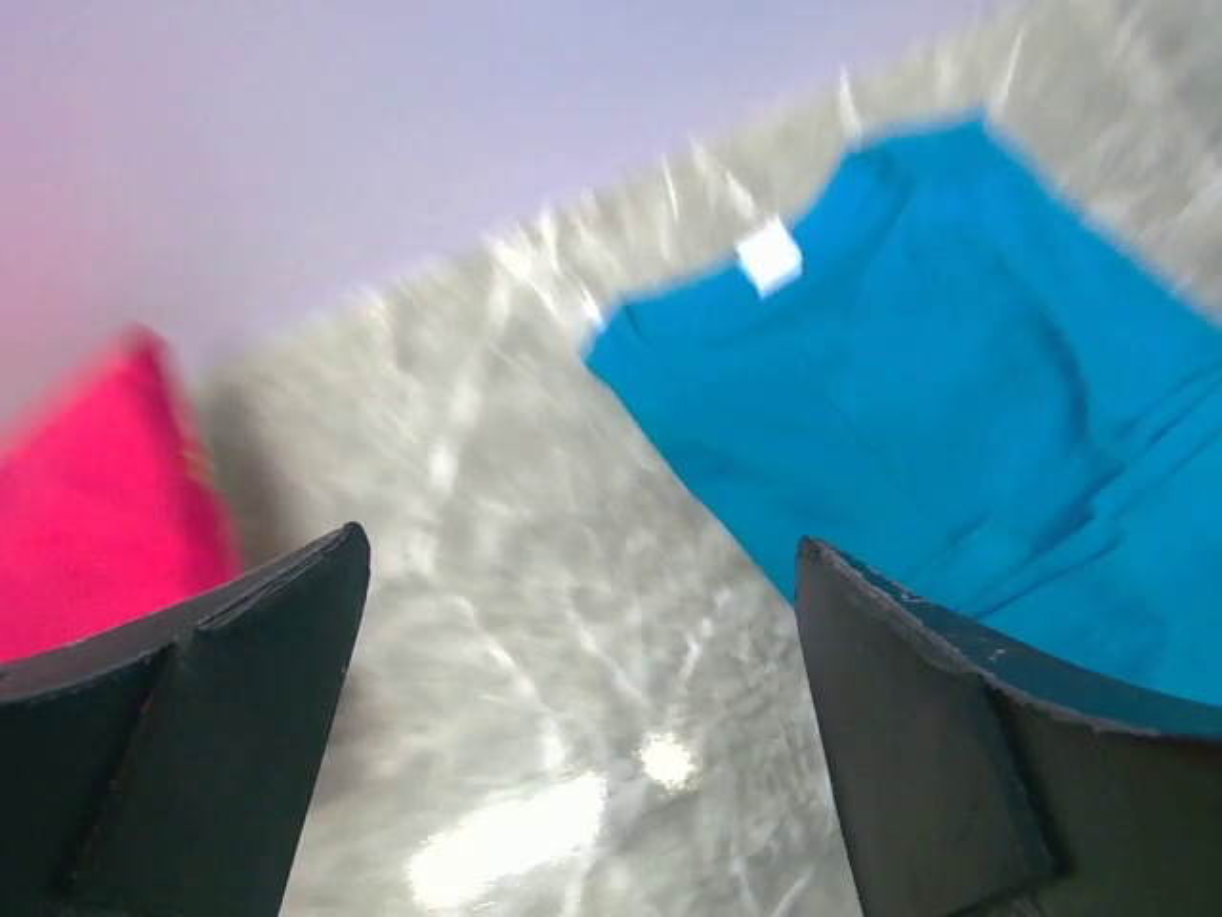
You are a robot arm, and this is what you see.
**Tell me whether the blue cloth at (974, 402) is left or right of the white label in the image.**
right

**Suppose the fingers open to 7 cm. Is the white label too wide to slip between them? Reply YES or NO.**
NO.

**On screen, must the blue cloth at (974, 402) move down or up to reach the white label?**
up

